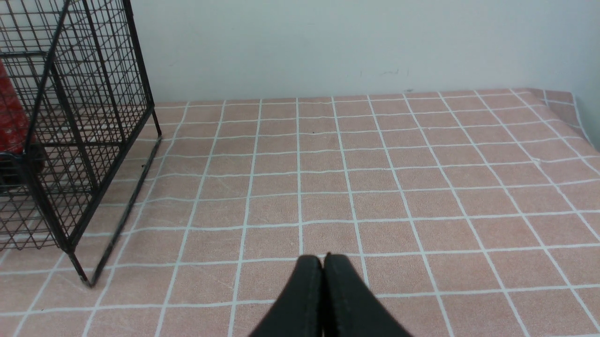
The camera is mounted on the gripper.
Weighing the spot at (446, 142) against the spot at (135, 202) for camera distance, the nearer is the spot at (135, 202).
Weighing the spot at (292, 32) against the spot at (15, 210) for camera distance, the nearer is the spot at (15, 210).
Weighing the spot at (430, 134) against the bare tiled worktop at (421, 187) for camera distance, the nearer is the bare tiled worktop at (421, 187).
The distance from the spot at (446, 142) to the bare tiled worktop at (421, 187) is 0.11 meters.
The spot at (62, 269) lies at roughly 0.39 meters from the camera.
